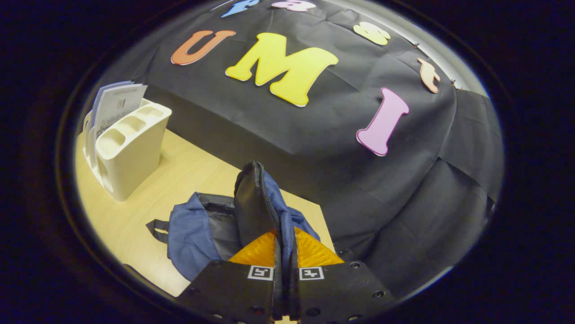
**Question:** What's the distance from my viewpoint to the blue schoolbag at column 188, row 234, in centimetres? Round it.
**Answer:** Looks like 23 cm.

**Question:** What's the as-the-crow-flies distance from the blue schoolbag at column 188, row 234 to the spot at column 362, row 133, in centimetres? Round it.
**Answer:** Just about 61 cm.

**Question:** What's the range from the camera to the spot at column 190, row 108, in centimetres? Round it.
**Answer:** Maybe 46 cm.

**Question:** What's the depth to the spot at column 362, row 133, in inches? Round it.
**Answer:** It's 18 in away.

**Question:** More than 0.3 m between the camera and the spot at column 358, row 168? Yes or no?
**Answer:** Yes

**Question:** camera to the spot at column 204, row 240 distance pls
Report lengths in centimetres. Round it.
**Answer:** I'd say 24 cm.

